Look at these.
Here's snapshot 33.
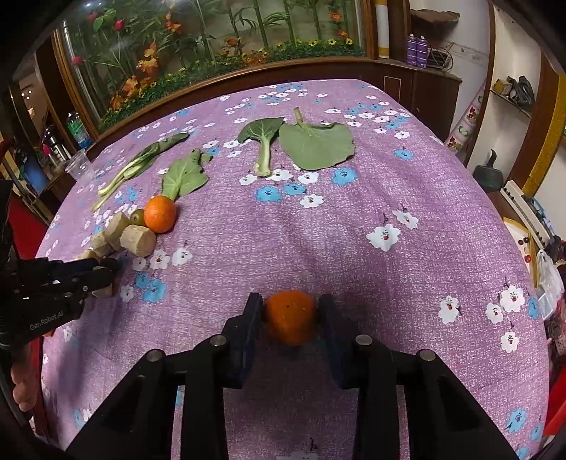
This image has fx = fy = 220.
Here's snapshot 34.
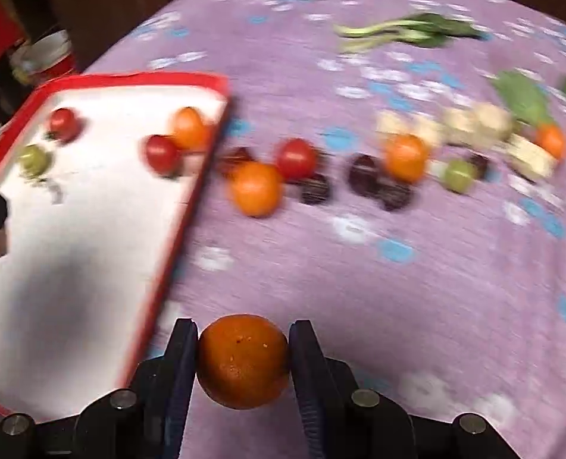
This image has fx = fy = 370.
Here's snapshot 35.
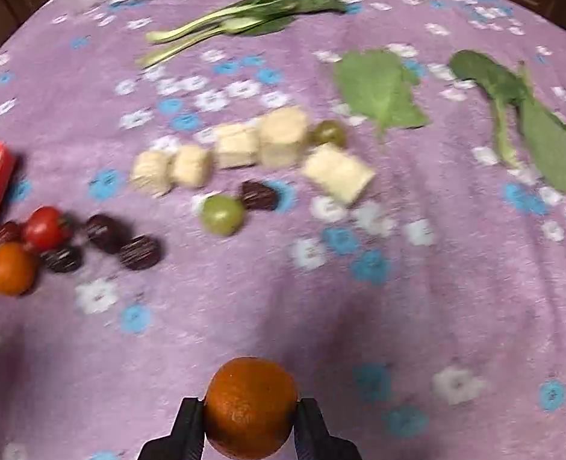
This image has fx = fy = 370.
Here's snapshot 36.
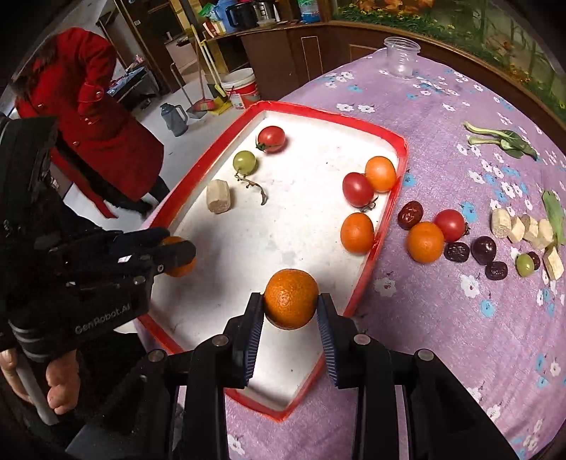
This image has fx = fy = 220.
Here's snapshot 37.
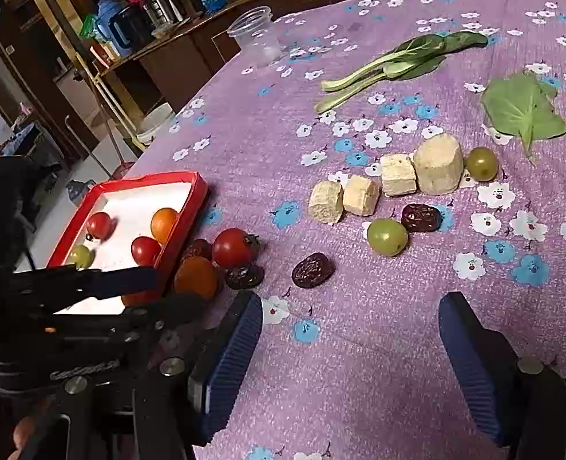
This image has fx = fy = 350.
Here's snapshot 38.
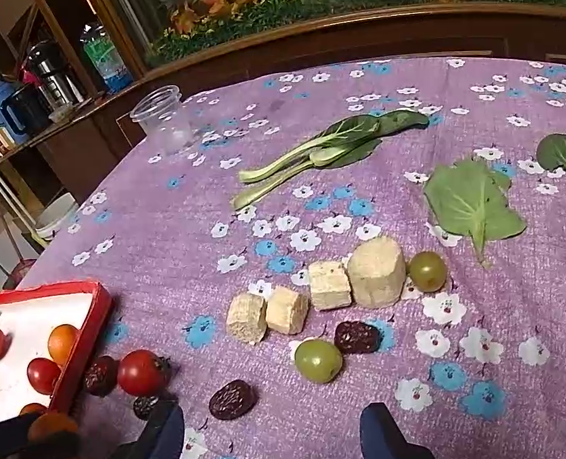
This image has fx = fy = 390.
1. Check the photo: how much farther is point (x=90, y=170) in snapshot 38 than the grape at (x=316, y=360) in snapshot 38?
Close to 137.1 cm.
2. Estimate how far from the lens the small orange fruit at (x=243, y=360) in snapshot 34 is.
Estimated at 11.0 cm.
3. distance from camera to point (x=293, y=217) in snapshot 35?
Maybe 23.2 cm.
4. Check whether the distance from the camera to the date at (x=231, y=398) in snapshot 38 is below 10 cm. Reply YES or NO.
NO
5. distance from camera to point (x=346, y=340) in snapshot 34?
Estimated at 19.9 cm.
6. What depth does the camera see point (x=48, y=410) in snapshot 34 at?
Roughly 16.9 cm from the viewpoint.
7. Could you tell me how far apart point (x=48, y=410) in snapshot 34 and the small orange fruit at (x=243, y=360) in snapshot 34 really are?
Roughly 15.6 cm in a straight line.
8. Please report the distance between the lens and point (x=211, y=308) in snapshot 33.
It's 14.7 cm away.
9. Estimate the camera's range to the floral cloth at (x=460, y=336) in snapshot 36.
Around 13.7 cm.
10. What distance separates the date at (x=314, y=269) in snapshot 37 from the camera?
About 22.9 cm from the camera.
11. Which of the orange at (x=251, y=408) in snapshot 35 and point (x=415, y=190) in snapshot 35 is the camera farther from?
Point (x=415, y=190) in snapshot 35 is farther.
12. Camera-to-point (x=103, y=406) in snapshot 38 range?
Looks like 23.7 cm.
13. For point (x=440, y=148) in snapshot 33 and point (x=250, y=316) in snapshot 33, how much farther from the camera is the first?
Approximately 11.8 cm.
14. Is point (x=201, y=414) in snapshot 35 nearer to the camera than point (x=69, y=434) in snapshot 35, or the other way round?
Closer: point (x=201, y=414) in snapshot 35
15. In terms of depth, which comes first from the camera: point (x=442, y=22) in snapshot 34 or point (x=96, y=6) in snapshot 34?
It's point (x=442, y=22) in snapshot 34.
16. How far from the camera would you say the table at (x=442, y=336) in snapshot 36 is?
14.2 cm from the camera.
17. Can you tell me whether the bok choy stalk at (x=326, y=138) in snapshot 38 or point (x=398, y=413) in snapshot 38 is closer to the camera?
The closer one is point (x=398, y=413) in snapshot 38.
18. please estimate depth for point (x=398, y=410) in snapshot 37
16.3 cm.
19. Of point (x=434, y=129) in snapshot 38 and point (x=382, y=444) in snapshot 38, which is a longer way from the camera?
Point (x=434, y=129) in snapshot 38 sits farther back.
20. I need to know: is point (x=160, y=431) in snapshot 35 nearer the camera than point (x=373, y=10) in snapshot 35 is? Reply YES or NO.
YES
